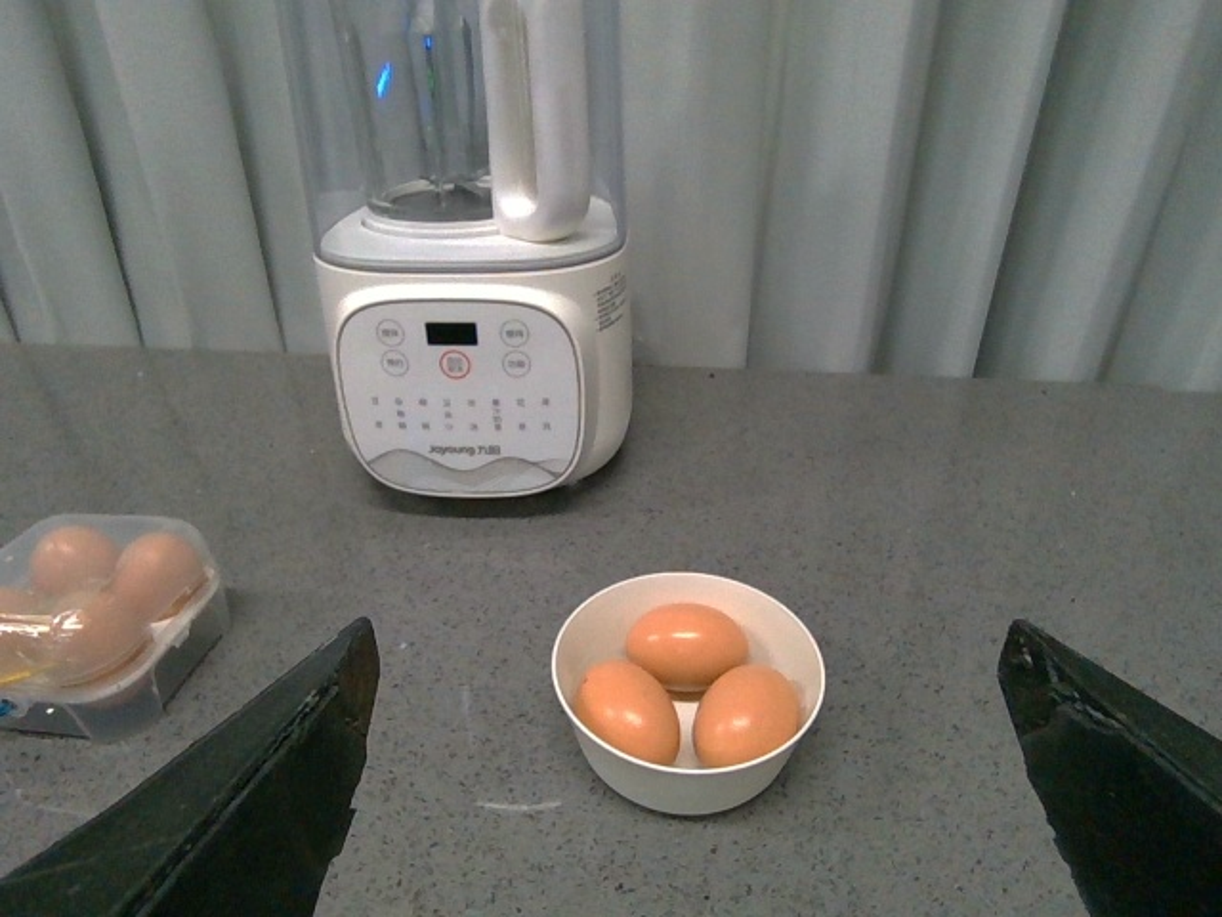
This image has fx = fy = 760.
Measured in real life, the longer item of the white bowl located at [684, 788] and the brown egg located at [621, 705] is the white bowl.
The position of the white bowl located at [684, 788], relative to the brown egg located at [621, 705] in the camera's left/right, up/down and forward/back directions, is 0.025 metres to the right, 0.026 metres down and 0.021 metres back.
